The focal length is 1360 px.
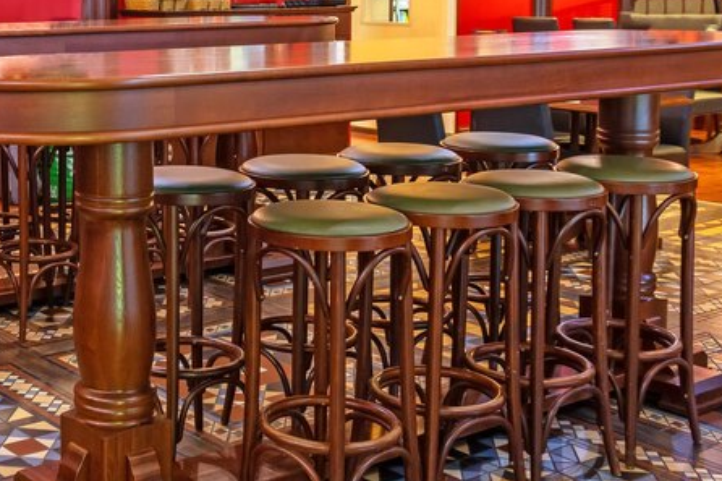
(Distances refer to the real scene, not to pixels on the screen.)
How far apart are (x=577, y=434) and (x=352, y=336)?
81 centimetres

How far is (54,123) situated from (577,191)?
1.47m

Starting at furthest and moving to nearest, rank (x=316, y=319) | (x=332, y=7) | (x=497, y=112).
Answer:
1. (x=332, y=7)
2. (x=497, y=112)
3. (x=316, y=319)

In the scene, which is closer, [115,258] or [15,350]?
[115,258]

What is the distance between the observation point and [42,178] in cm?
542

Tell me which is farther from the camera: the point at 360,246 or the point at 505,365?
the point at 505,365

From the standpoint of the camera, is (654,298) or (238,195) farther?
(654,298)

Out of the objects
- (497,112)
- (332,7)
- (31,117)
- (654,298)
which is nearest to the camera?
(31,117)

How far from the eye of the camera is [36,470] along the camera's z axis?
326 cm

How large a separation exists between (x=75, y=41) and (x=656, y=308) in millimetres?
2363

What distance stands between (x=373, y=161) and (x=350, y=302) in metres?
0.98

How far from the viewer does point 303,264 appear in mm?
2923

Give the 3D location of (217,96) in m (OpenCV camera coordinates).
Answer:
(-0.29, -0.29, 2.76)

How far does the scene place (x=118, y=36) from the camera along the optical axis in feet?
17.4

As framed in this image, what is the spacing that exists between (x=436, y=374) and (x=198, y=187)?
2.53ft

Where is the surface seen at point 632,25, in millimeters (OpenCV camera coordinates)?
(2028, -1612, 10295)

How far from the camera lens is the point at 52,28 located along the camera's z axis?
510cm

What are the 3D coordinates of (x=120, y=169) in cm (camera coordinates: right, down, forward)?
(-51, -15, 288)

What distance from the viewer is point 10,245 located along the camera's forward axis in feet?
17.4

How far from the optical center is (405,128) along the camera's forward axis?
6059 mm

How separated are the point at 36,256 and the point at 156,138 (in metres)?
2.49

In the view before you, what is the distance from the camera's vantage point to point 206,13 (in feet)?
25.9

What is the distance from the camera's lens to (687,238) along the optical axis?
3855 millimetres
